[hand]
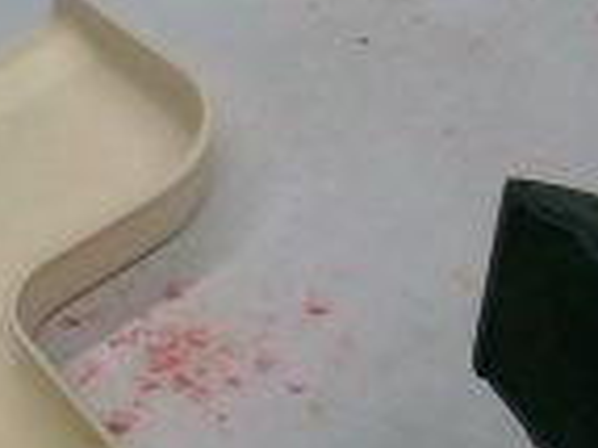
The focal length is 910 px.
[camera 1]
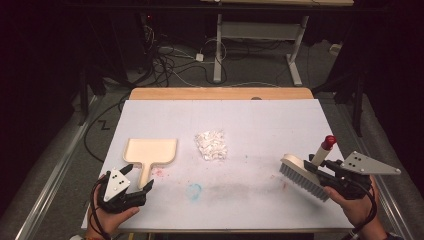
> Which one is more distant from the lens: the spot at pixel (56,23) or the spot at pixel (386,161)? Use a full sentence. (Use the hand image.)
Given the spot at pixel (56,23) and the spot at pixel (386,161), the farther one from the lens is the spot at pixel (56,23).
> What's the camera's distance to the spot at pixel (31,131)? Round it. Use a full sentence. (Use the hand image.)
The spot at pixel (31,131) is at a depth of 0.25 metres.
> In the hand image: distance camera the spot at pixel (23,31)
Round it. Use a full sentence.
The camera sees the spot at pixel (23,31) at a depth of 0.28 metres.
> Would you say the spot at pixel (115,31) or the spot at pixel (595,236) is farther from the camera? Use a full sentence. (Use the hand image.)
For the spot at pixel (115,31) versus the spot at pixel (595,236), the deeper object is the spot at pixel (115,31).
